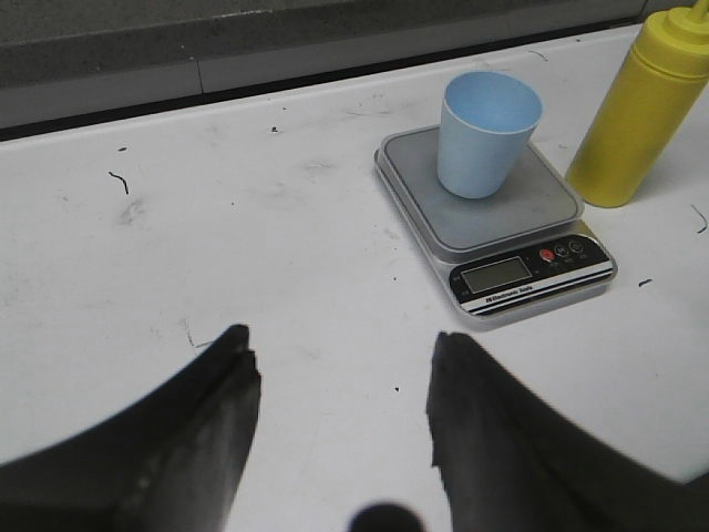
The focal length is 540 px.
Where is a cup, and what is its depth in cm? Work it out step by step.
Position in the image: (491, 113)
Endpoints: (449, 190), (507, 75)
Size in pixels = sqrt((507 - 449)**2 + (190 - 75)**2) = 129 px
True size ~ 10.1 cm
Distance from the camera = focal length * true size / size in pixels = 540 * 10.1 / 129 = 42.3 cm
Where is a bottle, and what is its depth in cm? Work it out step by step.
Position in the image: (663, 74)
Endpoints: (613, 82), (682, 120)
Size in pixels = sqrt((682 - 613)**2 + (120 - 82)**2) = 79 px
True size ~ 6.2 cm
Distance from the camera = focal length * true size / size in pixels = 540 * 6.2 / 79 = 42.4 cm
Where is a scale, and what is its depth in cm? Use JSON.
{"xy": [513, 254], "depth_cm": 44.7}
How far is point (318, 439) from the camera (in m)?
0.36
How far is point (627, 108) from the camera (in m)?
0.45
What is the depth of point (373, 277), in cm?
45.2
